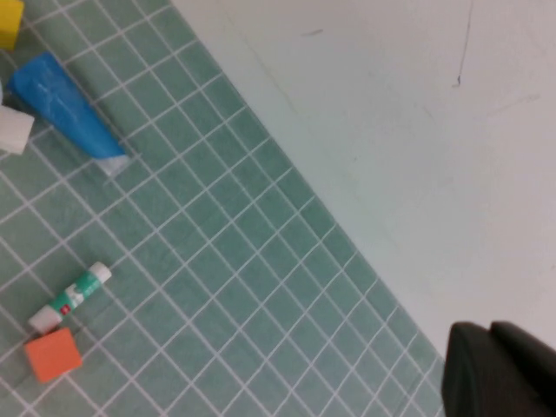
depth at the spot at <282, 264> = 657 millimetres
measured distance the spot at <148, 59> to the spot at <151, 358> = 341 millimetres
farther-by the spot at <89, 347> vs the spot at <520, 52> = 78 millimetres
lens-to-spot at <148, 59> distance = 621 millimetres
which farther the spot at <429, 310> or the spot at <478, 36> = The spot at <429, 310>
measured distance the spot at <520, 52> to the spot at <429, 310> = 389 millimetres
the spot at <151, 358> z-depth = 541 millimetres
